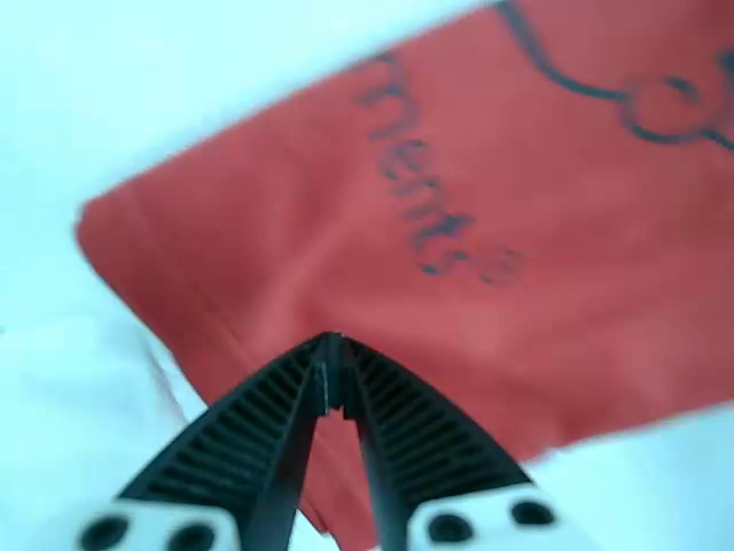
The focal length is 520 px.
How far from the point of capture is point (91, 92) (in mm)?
148

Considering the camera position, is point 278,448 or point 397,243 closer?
point 278,448

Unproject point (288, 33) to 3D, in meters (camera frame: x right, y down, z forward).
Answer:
(-0.022, -0.066, 0.143)

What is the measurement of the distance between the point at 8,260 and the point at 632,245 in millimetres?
200

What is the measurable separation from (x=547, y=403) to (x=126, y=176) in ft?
0.53

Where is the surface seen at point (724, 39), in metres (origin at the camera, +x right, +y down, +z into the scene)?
(0.101, -0.067, 0.145)

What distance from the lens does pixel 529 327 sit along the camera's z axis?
177 mm

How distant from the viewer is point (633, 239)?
0.17 metres

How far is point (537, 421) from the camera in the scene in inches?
7.70

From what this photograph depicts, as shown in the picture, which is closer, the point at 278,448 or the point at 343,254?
the point at 278,448

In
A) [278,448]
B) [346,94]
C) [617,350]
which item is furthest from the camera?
[617,350]

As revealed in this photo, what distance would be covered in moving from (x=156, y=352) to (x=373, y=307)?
0.08 meters

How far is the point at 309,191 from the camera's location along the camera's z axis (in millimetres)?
159

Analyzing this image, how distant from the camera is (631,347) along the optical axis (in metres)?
0.18

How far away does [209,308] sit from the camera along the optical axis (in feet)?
0.57

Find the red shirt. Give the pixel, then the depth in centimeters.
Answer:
(459, 230), 16.6 centimeters

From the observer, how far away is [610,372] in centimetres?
18.5
